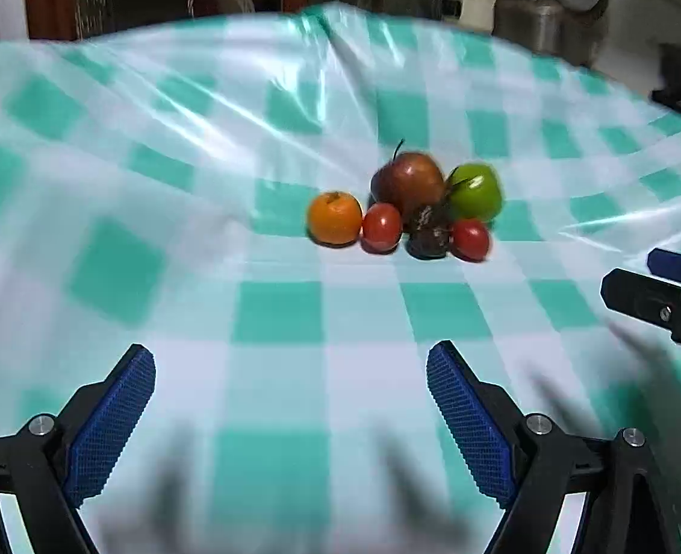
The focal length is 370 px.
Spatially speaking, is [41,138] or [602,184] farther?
[602,184]

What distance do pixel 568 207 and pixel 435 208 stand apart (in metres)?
0.188

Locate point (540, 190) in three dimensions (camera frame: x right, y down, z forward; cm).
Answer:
(23.0, -9.2, 37.0)

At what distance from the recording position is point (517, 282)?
0.938 ft

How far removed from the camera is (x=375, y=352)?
223 millimetres

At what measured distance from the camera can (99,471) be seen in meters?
0.065

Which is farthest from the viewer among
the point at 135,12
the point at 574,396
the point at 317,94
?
the point at 135,12

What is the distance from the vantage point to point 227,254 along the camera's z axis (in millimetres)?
272

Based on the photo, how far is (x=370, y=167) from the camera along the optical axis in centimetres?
35.3

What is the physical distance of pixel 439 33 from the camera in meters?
0.356

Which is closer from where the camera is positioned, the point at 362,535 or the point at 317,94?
the point at 362,535

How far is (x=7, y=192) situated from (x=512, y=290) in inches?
13.99

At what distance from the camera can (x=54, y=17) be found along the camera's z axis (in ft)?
1.839

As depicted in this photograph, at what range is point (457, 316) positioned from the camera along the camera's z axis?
0.253 meters

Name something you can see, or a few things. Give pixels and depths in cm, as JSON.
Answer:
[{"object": "green-checked cloth", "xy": [50, 187], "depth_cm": 16.3}, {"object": "green apple", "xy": [475, 193], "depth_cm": 30.9}, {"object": "reddish-brown apple", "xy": [409, 182], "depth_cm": 29.6}, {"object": "white rice cooker", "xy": [472, 0], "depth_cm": 88.3}, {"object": "metal pot", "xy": [550, 24], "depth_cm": 66.9}, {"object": "dark fruit", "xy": [428, 235], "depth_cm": 28.9}]

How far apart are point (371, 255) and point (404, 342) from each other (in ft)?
0.293

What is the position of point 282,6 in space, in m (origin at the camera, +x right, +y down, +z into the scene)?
(-0.158, -0.844, 0.925)

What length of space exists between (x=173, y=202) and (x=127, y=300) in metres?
0.081
